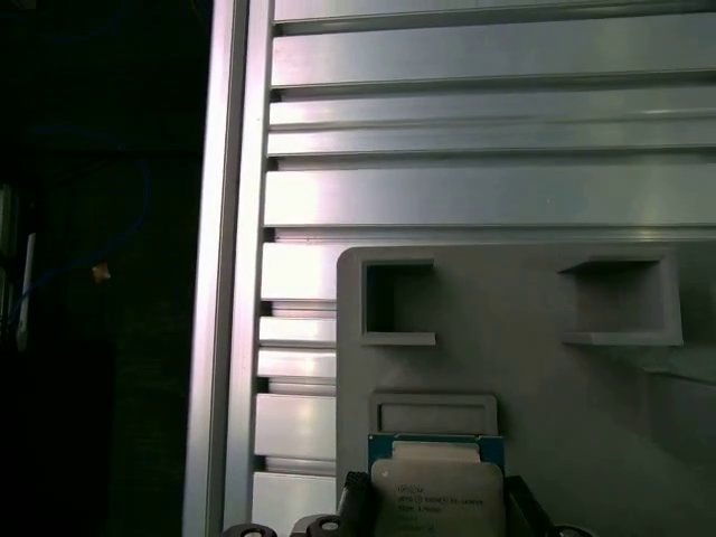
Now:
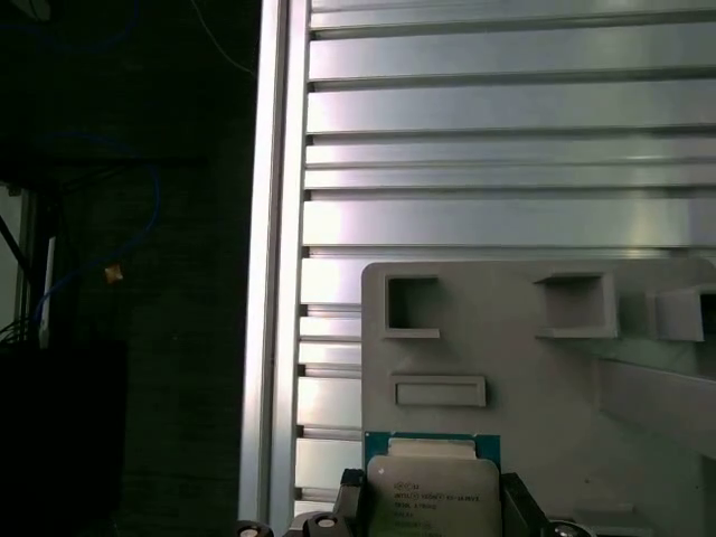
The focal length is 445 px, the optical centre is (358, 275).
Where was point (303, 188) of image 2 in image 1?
[266, 155]
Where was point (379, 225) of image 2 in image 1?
[360, 200]
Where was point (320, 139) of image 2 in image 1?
[287, 95]
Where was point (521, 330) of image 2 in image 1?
[542, 334]
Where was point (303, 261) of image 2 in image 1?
[265, 246]
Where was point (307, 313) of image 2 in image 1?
[269, 312]
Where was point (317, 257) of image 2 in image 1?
[283, 242]
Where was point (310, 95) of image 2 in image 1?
[275, 41]
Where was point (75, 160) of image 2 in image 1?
[61, 154]
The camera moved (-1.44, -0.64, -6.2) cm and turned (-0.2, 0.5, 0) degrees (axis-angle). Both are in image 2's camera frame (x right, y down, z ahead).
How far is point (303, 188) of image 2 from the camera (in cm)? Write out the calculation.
Match in image 1: (266, 155)
Lens distortion: small
Corrected for the turn = (266, 155) rotated by (0.2, -0.5, 0) degrees = (262, 153)
Disparity in x = 262 − 303 = -41 px
Pixels from centre = 262 − 358 = -96 px
Depth = (focal length × move right − pixels from centre × move ahead) ÷ disparity = (445 × (-1.44) − (-96) × (-6.2)) ÷ (-41) = (-640.8 − 595.2) ÷ (-41) = -1236 ÷ (-41) = 30.1 cm
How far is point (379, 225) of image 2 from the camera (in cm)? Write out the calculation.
Match in image 1: (360, 200)
Lens distortion: small
Corrected for the turn = (360, 200) rotated by (0.2, -0.5, 0) degrees = (356, 198)
Disparity in y = 198 − 225 = -27 px
Pixels from centre = 198 − 275 = -77 px
Depth = (focal length × move down − pixels from centre × move ahead) ÷ disparity = (445 × (-0.64) − (-77) × (-6.2)) ÷ (-27) = (-284.8 − 477.4) ÷ (-27) = -762.2 ÷ (-27) = 28.2 cm
